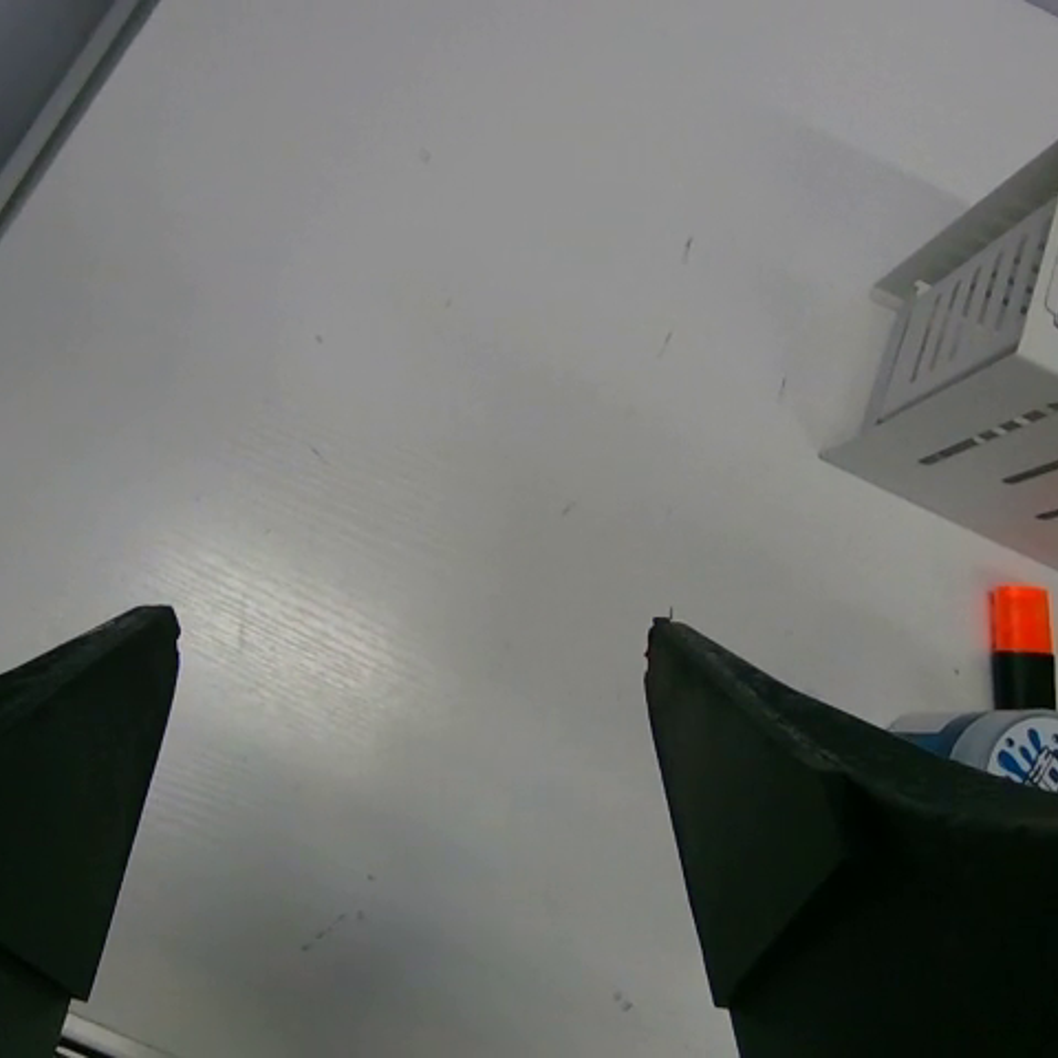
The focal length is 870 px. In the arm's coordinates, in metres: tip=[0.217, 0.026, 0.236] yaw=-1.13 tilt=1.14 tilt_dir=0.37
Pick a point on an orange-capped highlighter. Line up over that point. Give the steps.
Orange-capped highlighter: pixel (1021, 627)
Where the gripper would land: (341, 708)
Offset right in the picture: about 0.319 m
Offset up in the picture: about 0.042 m
Picture right, in the arm's axes = (cos(yaw), sin(yaw)) = (cos(-1.13), sin(-1.13)) = (0.427, -0.904)
Picture up, in the arm's axes = (-sin(yaw), cos(yaw)) = (0.904, 0.427)
Move = offset right * picture right + offset up * picture up = 0.319 * (0.427, -0.904) + 0.042 * (0.904, 0.427) = (0.174, -0.270) m
Target = tip + move = (0.217, 0.026) + (0.174, -0.270) = (0.391, -0.244) m
Length of the move = sqrt(0.174^2 + (-0.270)^2) = 0.321 m
Lined up to begin with (within 0.02 m)? 0.321 >= 0.02, so no
